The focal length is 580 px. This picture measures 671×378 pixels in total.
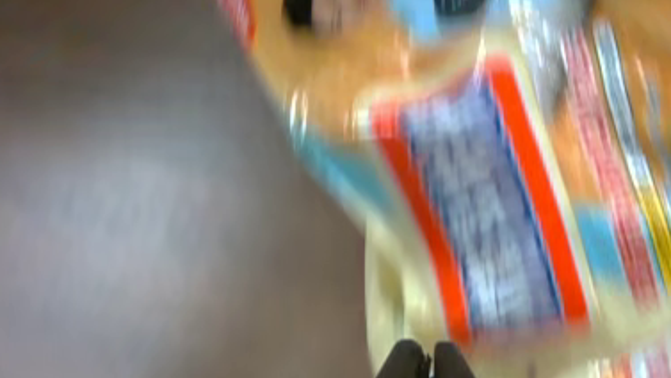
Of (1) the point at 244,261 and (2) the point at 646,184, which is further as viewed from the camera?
(1) the point at 244,261

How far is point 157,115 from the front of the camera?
0.782 feet

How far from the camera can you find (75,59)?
242 mm

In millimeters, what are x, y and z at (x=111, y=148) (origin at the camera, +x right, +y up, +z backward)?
(-92, 17, -256)

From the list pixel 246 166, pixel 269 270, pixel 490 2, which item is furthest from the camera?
pixel 269 270

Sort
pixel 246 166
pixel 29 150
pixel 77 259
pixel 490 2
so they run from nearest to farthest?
pixel 490 2, pixel 246 166, pixel 29 150, pixel 77 259

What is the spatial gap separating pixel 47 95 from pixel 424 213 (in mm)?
176

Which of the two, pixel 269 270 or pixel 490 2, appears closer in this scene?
pixel 490 2

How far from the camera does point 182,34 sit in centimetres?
21.7

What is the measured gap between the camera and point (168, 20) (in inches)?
8.55

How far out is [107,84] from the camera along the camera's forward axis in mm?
241

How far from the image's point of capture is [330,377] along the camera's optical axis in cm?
26.9

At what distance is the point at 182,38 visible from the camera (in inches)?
8.58

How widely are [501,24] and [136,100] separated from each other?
154 millimetres

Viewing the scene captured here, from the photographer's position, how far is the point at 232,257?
25.8cm

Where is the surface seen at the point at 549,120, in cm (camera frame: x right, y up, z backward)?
(5.8, 1.9, -15.0)

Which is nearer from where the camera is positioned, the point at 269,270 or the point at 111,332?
the point at 269,270

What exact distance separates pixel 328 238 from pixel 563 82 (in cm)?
11.8

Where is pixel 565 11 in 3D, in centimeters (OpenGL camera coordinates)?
(5.9, 4.6, -14.0)

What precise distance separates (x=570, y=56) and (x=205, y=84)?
13.5cm

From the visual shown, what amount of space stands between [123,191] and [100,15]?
0.075 m

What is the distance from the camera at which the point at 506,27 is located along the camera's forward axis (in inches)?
5.60

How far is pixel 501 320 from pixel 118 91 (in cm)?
17.1
